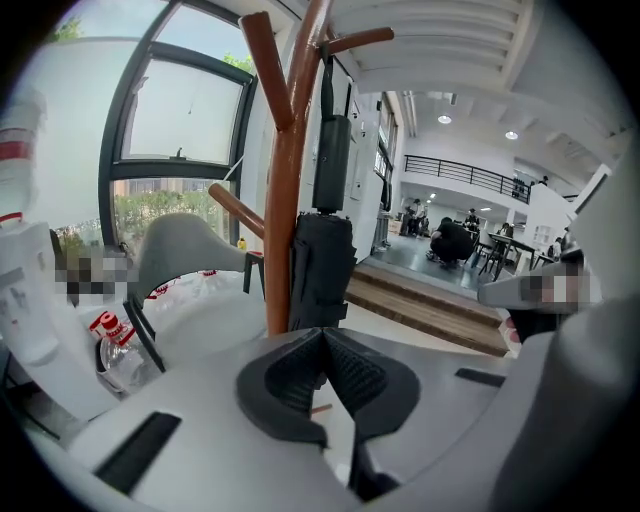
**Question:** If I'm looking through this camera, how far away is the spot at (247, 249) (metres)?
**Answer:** 1.14 m.

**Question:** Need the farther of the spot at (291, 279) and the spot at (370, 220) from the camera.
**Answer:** The spot at (370, 220).

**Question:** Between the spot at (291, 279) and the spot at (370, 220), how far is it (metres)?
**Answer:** 1.71 m.

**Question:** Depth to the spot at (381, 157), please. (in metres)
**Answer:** 3.80 m.

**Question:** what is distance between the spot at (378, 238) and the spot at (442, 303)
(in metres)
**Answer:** 1.36 m.

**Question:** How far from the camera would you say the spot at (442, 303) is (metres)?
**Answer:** 1.24 m.

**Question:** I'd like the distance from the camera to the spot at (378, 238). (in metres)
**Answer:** 2.33 m.

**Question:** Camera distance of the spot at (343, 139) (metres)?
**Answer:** 0.12 m.

